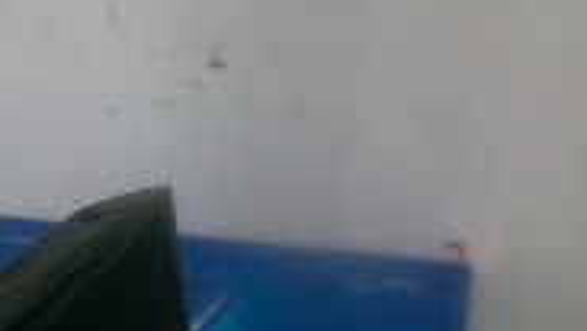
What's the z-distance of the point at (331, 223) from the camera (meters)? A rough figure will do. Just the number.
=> 0.33
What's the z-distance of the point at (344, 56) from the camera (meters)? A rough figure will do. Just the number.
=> 0.30
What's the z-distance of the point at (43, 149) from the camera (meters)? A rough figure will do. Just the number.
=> 0.36
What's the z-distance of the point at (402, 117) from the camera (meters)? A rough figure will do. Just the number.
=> 0.30
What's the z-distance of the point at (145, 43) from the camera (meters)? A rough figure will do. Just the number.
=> 0.33
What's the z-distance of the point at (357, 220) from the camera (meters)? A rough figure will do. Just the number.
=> 0.32
